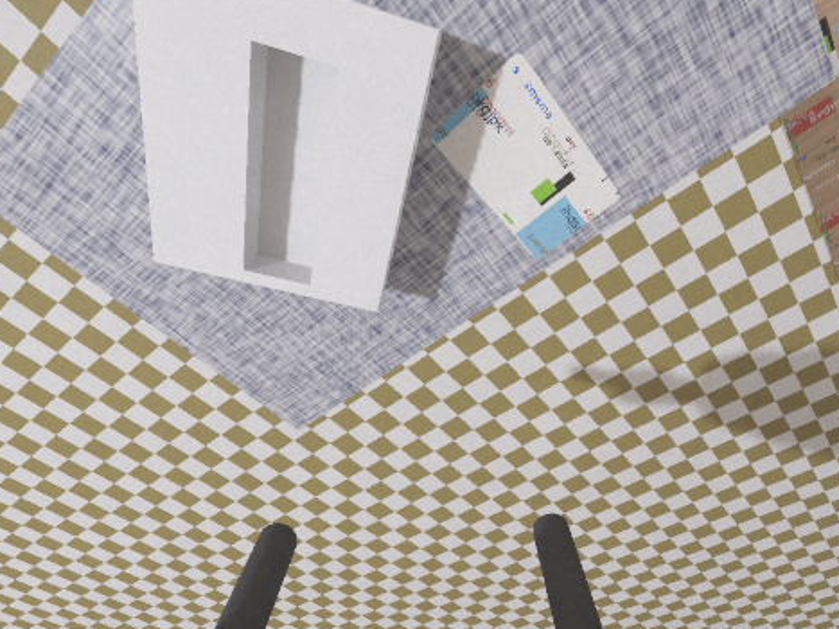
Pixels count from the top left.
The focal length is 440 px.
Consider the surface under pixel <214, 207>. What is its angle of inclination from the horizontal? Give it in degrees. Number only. 0
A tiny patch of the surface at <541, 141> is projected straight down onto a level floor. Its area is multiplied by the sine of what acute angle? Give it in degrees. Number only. 90
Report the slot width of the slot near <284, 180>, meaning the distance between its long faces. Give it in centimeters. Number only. 3.1
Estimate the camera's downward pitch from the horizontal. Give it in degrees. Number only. 57
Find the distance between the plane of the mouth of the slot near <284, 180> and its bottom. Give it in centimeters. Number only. 1.7
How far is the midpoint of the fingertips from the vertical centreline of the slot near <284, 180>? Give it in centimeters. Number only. 9.2
